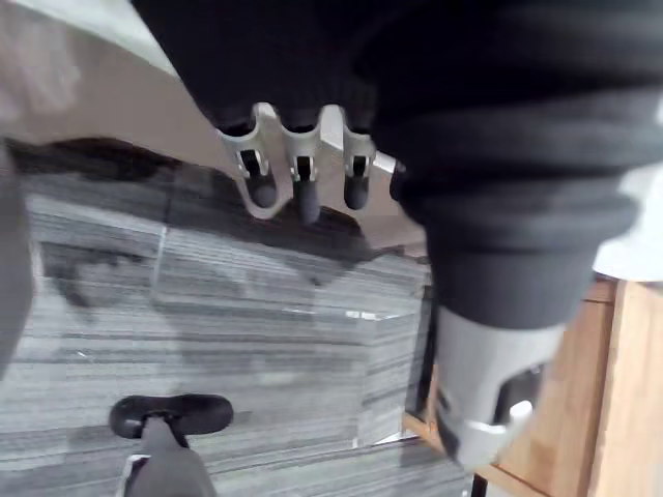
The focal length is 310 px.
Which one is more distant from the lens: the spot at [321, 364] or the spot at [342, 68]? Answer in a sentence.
The more distant is the spot at [321, 364].

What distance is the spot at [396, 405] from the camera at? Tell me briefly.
78.2 cm, roughly.

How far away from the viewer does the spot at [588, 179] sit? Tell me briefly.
About 4.9 cm.

